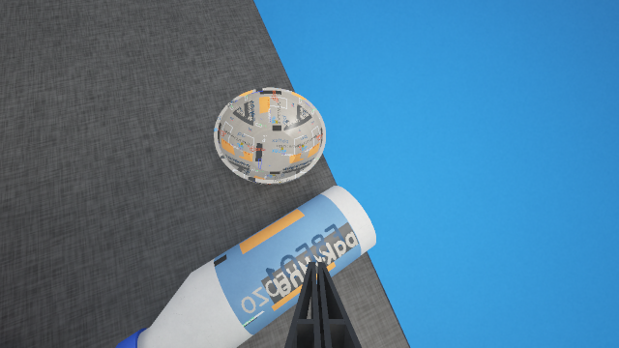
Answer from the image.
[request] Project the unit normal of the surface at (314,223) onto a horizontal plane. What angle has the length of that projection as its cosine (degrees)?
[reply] 73 deg
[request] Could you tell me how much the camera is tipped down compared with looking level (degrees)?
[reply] 67 deg
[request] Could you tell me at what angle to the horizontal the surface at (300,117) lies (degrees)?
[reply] 58 deg
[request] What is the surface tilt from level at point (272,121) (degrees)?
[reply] 47 deg
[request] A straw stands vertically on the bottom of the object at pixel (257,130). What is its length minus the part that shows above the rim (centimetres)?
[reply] 4 cm
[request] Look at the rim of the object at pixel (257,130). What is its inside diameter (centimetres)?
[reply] 9 cm
